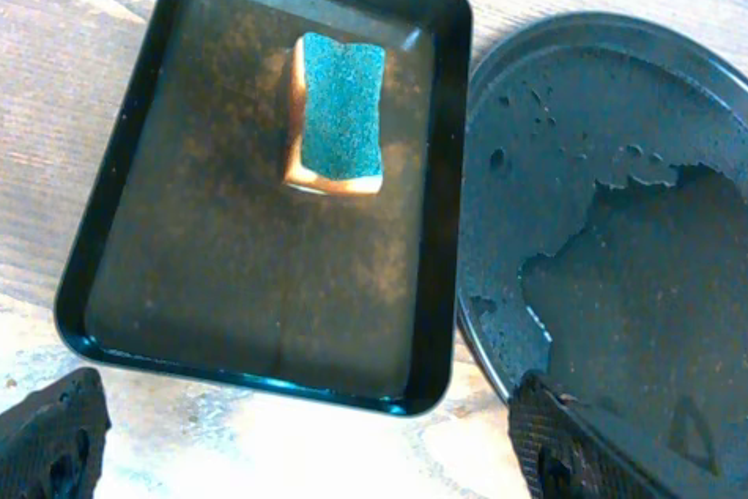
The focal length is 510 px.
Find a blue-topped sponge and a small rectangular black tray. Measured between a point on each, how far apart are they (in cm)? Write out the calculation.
Blue-topped sponge: at (334, 158), depth ≈ 28.2 cm
Small rectangular black tray: at (248, 284), depth ≈ 27.4 cm
Offset across the image ≈ 8.3 cm
Depth offset = 28.2 − 27.4 = 0.8 cm
Total distance = √(offset across the image² + depth offset²) = √(8.3² + 0.8²) = 8.3 cm
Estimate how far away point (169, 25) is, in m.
0.303
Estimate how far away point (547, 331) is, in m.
0.313
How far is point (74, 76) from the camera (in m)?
0.286
